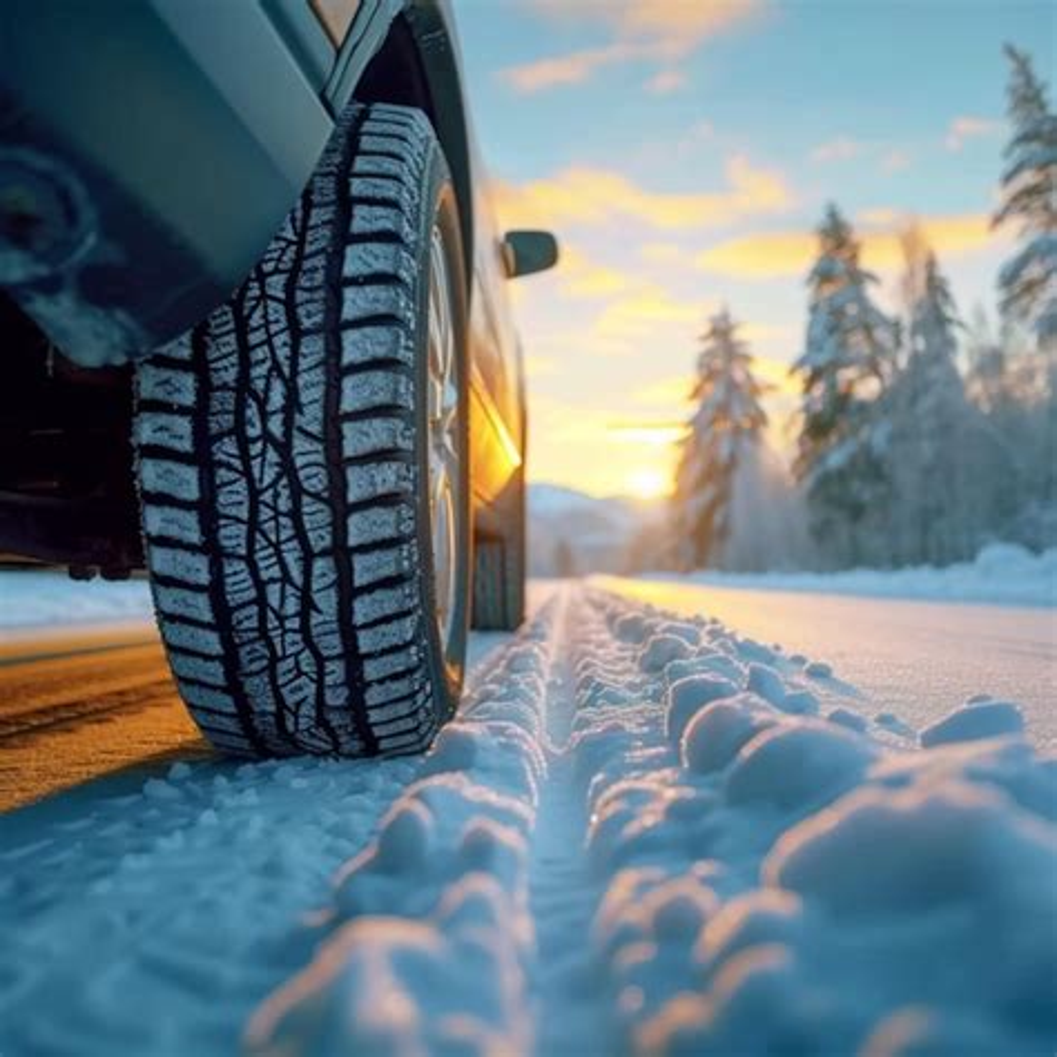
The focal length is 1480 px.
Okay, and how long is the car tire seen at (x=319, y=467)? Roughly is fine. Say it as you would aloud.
Sixty-eight centimetres
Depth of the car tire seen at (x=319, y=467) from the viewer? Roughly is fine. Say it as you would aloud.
One hundred fifty-two centimetres
